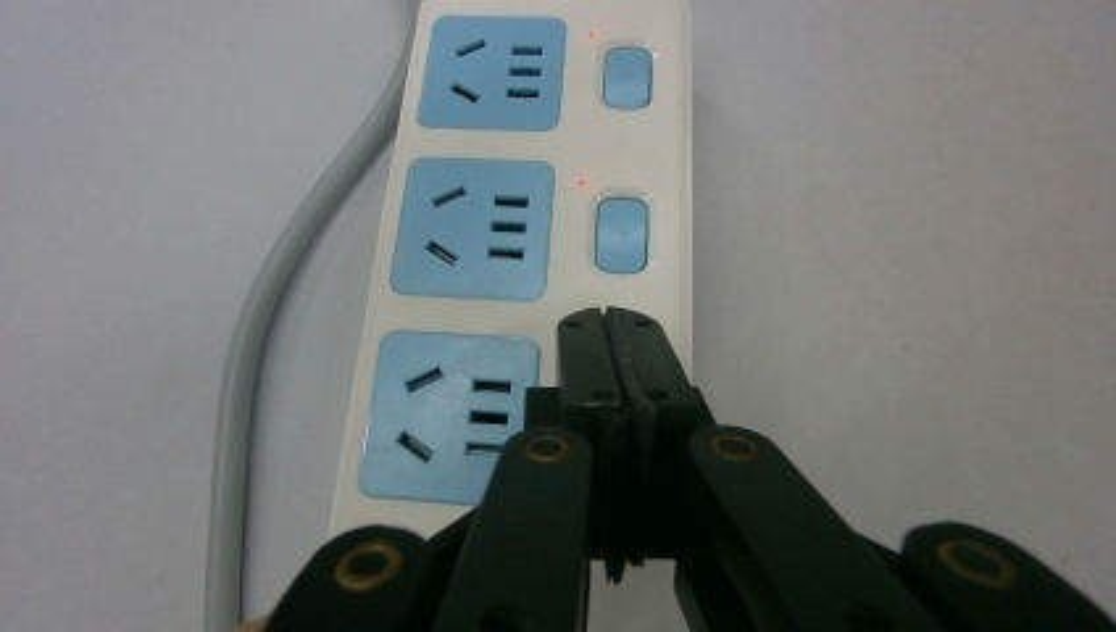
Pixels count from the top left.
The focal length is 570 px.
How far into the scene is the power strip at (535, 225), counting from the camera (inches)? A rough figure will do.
5 inches.
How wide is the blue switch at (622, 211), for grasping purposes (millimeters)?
11 millimeters.
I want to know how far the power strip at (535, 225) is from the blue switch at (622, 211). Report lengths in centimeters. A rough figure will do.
2 centimeters.
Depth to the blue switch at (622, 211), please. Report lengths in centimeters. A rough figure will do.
13 centimeters.
